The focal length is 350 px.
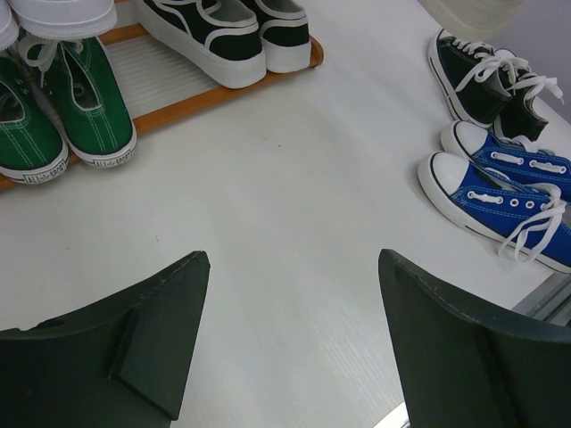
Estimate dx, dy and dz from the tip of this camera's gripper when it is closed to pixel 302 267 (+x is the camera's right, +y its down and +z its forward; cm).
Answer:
(1.3, 4.0, 24.8)

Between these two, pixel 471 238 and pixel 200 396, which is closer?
pixel 200 396

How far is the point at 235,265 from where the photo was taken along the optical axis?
38.2 cm

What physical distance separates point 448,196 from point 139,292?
1.446ft

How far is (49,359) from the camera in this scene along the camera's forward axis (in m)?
0.054

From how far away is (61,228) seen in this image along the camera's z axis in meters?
0.362

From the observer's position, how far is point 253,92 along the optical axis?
0.520 m

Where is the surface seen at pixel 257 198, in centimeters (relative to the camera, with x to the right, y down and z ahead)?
(-4.0, -2.0, 42.9)

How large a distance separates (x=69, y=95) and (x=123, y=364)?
1.177 ft

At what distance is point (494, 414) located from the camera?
67 mm

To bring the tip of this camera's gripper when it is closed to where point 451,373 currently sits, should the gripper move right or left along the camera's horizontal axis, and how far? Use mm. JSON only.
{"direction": "right", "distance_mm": 36}

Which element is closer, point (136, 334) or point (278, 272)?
point (136, 334)

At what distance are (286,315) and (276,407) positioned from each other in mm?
87

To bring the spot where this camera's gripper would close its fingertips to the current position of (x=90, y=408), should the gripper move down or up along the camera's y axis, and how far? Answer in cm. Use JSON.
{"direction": "down", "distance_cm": 2.0}

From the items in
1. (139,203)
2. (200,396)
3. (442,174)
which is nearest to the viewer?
(200,396)

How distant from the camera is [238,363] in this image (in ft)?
1.096

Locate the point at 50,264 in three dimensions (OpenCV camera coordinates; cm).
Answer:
(-23.8, 4.9, 34.2)

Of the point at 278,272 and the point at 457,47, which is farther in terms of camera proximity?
the point at 457,47

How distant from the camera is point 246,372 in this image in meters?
0.332

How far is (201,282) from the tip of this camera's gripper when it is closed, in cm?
3.9

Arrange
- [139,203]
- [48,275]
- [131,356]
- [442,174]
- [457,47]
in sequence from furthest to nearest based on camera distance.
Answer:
[457,47] > [442,174] > [139,203] > [48,275] > [131,356]

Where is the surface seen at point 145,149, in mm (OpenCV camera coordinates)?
(-179, -81, 431)

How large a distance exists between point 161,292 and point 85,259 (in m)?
0.307

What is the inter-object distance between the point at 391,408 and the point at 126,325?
1.118ft

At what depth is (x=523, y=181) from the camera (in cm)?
48.2

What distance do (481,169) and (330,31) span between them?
37.6 cm

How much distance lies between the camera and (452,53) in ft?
2.016
